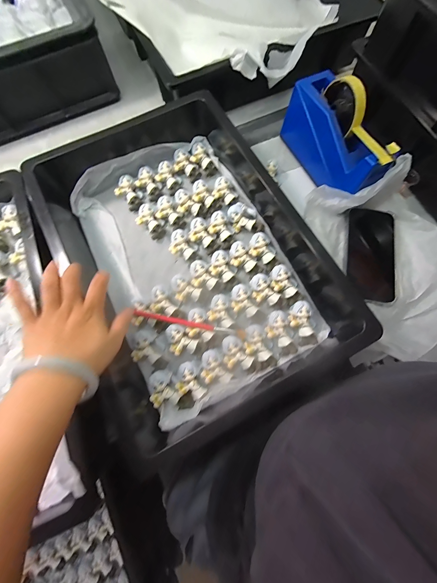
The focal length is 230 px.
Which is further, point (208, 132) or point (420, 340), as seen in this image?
point (208, 132)

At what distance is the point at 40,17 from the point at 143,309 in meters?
0.668

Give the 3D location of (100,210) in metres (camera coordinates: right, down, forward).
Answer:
(-0.206, -0.141, 0.405)

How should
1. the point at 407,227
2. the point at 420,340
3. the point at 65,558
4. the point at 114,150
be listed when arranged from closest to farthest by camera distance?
1. the point at 420,340
2. the point at 407,227
3. the point at 114,150
4. the point at 65,558

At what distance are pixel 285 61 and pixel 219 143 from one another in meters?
0.182

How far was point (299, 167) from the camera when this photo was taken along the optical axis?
437mm

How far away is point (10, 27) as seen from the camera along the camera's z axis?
0.467 metres

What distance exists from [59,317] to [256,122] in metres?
0.500

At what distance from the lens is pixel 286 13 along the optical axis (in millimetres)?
509

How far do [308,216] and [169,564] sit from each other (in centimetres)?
92.0

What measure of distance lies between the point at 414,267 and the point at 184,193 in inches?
15.72

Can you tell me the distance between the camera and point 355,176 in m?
0.354

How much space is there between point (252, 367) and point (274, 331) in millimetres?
60

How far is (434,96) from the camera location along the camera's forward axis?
0.340m

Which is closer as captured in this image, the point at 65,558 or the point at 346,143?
the point at 346,143

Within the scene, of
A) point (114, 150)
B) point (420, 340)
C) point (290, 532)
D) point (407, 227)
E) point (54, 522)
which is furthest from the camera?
point (114, 150)

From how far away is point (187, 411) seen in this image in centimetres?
30.4

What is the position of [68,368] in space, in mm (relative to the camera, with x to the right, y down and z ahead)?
(-127, 65, 195)

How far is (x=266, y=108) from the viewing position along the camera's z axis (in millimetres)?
467

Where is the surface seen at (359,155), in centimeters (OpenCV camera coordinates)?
(20.8, -20.0, 34.0)

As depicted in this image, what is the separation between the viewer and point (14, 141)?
44.8 cm

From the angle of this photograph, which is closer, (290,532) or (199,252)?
(290,532)

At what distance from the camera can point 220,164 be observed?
0.412m
